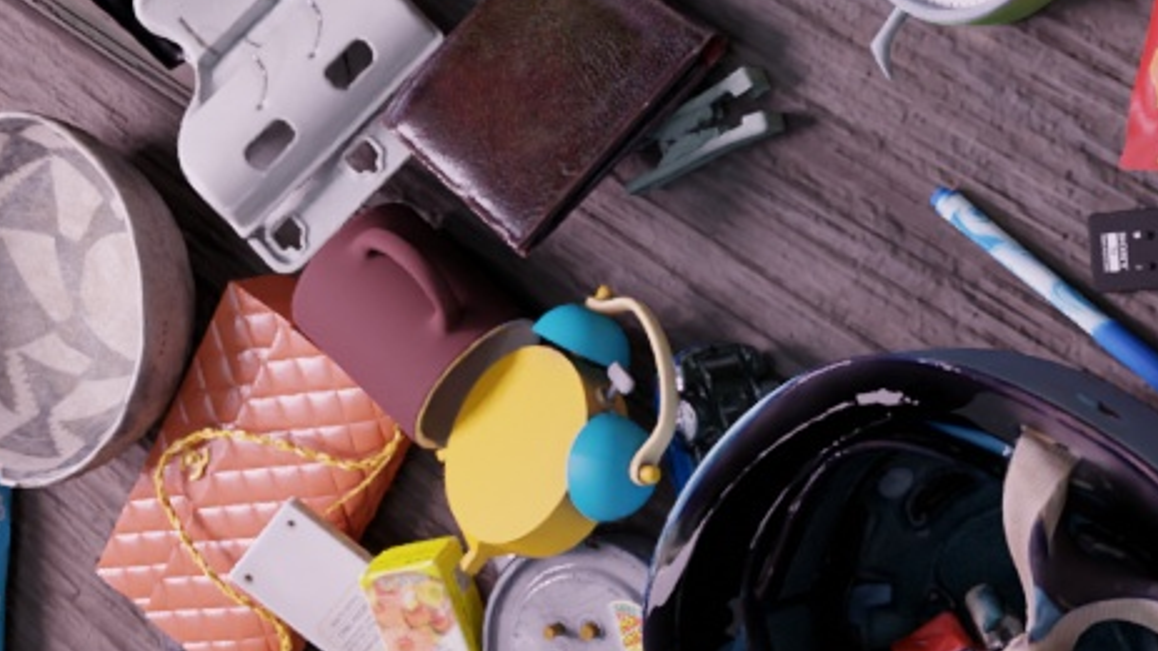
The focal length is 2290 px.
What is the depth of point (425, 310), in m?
0.95
